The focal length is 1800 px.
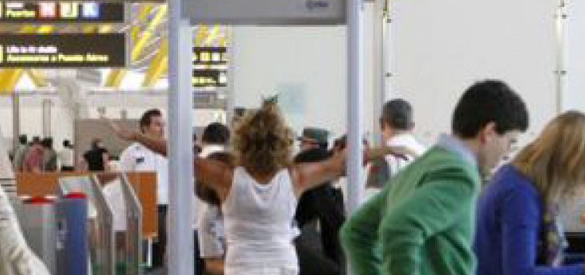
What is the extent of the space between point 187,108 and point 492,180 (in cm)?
202

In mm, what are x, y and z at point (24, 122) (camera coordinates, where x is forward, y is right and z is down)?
(36868, -5514, -304)

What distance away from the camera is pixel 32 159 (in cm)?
2000

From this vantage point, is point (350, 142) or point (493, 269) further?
point (350, 142)

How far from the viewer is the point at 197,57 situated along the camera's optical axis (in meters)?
33.4

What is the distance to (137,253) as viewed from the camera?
9556 mm

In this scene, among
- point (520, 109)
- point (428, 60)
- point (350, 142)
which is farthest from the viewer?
point (428, 60)

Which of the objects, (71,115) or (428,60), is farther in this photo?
(71,115)

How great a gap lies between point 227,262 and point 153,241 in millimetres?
4880

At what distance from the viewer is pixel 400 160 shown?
28.9ft

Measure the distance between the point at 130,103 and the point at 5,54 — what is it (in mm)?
22328

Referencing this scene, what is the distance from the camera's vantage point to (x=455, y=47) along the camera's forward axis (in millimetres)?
11809

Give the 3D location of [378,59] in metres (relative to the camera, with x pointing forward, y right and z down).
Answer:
(11.65, 0.56, -0.51)

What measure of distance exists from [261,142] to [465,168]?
115 inches

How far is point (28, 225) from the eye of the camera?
692 cm

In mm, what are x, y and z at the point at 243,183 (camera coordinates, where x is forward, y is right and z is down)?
(7417, -202, 192)

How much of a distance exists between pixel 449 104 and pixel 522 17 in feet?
2.44

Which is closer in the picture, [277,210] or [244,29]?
[277,210]

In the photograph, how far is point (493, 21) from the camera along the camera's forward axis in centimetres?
1180

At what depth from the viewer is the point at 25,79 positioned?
214ft

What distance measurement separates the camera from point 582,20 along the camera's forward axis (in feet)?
38.5

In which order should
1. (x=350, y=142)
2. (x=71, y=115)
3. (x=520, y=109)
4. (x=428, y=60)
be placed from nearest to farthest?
(x=520, y=109)
(x=350, y=142)
(x=428, y=60)
(x=71, y=115)

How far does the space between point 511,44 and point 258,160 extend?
15.2ft
